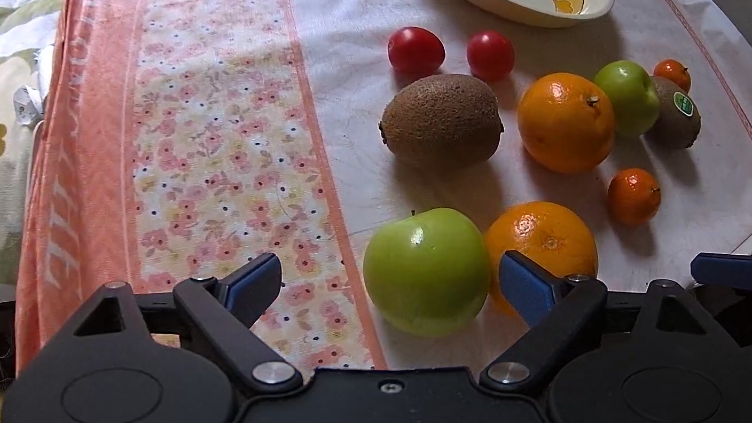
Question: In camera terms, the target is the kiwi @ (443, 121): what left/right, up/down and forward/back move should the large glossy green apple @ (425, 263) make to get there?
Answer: right 0.5 inches; up 2.3 inches; forward 1.5 inches

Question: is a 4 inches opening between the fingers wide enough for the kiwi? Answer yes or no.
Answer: yes

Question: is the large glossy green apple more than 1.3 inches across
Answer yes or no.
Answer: yes

